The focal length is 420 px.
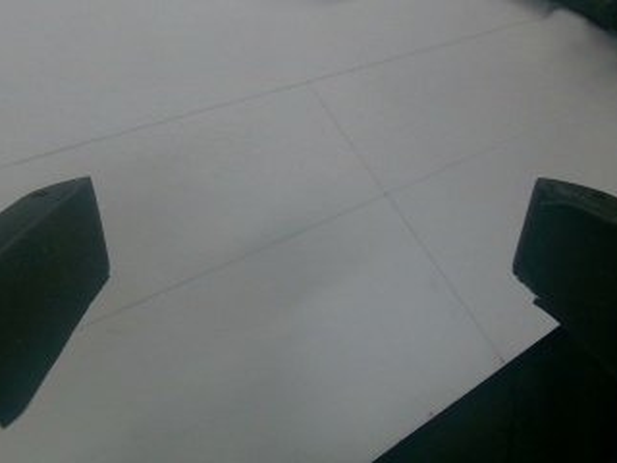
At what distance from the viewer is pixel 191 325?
7.31 inches

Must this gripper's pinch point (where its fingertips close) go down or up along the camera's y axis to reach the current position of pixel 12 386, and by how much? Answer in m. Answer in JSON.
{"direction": "down", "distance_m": 0.028}

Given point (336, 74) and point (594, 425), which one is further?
point (336, 74)

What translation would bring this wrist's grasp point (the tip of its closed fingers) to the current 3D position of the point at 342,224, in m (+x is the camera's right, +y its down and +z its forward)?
(0.020, 0.001, 0.122)

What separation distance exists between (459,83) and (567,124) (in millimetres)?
85

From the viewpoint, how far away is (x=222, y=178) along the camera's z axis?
0.737 ft

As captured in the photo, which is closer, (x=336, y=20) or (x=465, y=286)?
(x=465, y=286)

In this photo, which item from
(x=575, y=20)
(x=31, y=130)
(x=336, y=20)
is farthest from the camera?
(x=575, y=20)

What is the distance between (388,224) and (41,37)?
23.2 cm

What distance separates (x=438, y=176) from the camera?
263 mm

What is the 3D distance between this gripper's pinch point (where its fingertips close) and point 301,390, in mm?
108

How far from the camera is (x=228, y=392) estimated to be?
177 mm

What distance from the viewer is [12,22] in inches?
9.37

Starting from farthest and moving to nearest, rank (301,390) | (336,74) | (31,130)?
(336,74) > (31,130) > (301,390)

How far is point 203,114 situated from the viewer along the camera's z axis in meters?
0.241

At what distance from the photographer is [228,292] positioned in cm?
19.7

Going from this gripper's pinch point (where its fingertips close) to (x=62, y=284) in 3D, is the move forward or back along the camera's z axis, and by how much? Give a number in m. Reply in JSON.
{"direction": "back", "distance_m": 0.037}

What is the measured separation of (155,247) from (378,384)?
0.124 metres

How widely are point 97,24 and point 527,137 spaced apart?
295 millimetres

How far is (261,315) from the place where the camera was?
0.643 feet

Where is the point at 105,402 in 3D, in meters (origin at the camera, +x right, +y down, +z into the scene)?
(-0.082, 0.069, 0.163)

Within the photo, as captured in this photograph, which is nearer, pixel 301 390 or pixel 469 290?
pixel 301 390

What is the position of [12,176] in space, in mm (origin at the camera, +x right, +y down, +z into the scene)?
(-145, -27, 195)

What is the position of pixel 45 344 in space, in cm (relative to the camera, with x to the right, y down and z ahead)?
(-4.4, 1.9, 6.6)

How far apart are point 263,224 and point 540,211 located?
15.1 cm

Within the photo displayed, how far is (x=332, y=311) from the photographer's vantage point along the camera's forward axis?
0.206m
